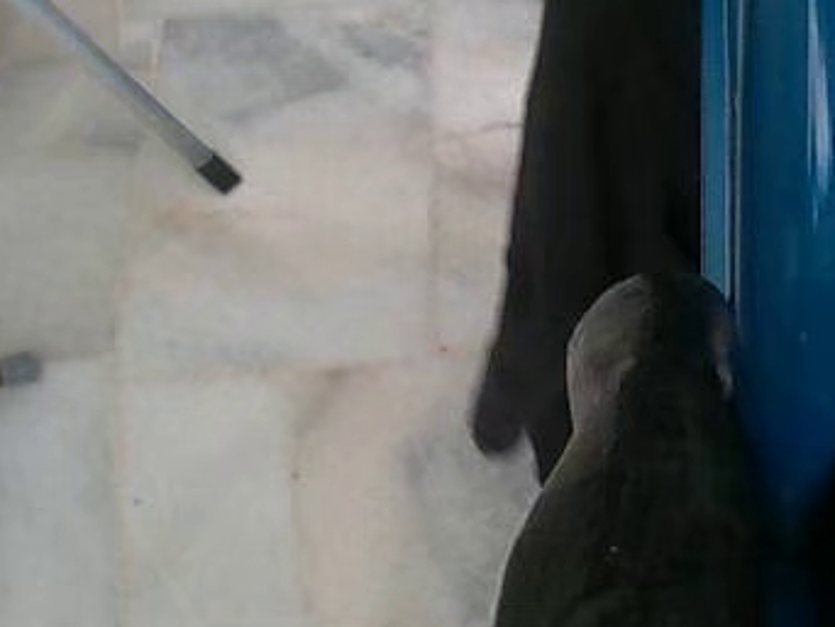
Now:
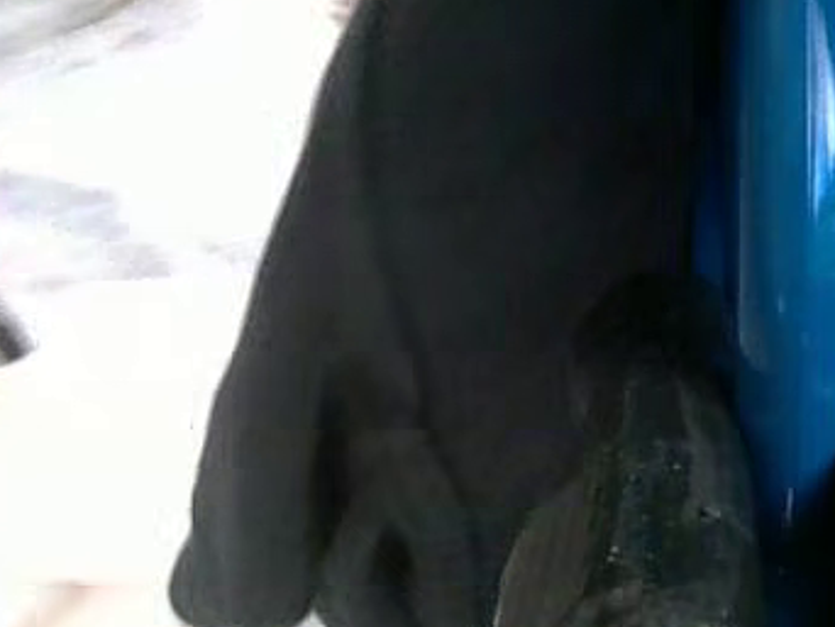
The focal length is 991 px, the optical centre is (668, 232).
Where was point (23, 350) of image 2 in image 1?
[234, 179]
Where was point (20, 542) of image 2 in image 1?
[283, 342]
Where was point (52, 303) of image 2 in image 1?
[246, 133]
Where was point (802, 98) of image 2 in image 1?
moved
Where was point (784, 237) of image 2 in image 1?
moved
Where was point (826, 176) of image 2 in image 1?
moved
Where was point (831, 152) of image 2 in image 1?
moved
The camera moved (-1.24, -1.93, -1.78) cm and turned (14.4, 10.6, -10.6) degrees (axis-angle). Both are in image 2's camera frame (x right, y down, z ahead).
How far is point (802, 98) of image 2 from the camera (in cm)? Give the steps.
Same point in image 1: it moved, so can't triangulate
Depth by eye ≈ 6.9 cm
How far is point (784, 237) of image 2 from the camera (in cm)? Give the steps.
Same point in image 1: it moved, so can't triangulate
Depth by eye ≈ 6.9 cm
